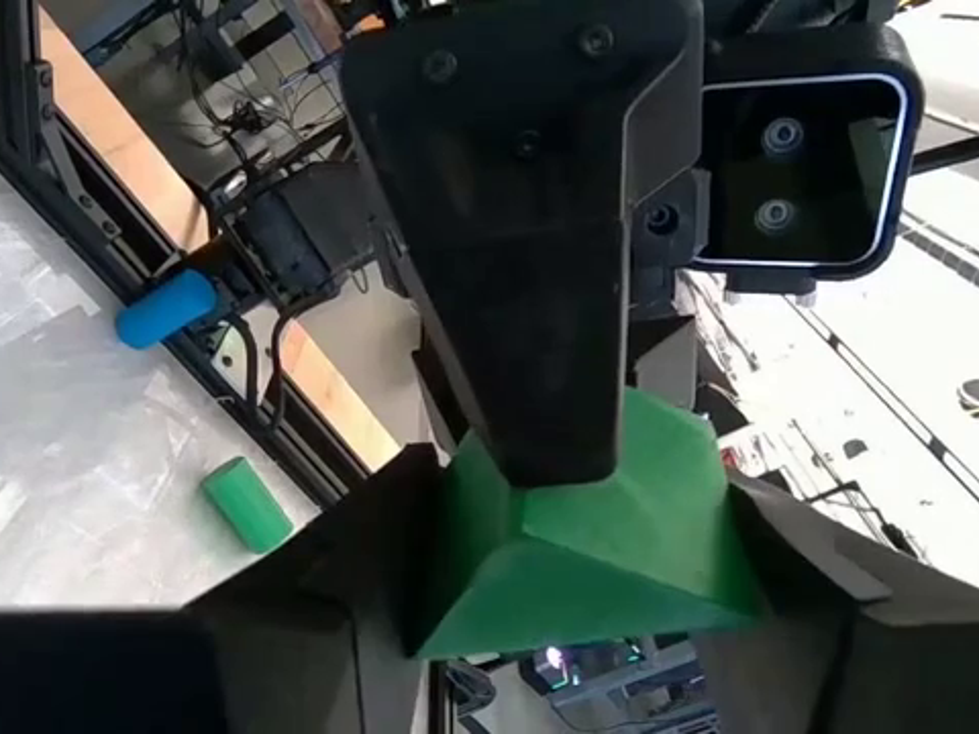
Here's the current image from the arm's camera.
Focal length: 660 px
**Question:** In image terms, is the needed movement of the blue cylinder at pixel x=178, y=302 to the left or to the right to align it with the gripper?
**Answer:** Right.

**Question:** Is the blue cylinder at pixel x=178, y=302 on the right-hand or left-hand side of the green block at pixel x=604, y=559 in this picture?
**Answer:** Left.

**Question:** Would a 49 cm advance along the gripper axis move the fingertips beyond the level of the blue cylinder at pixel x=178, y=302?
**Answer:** Yes.

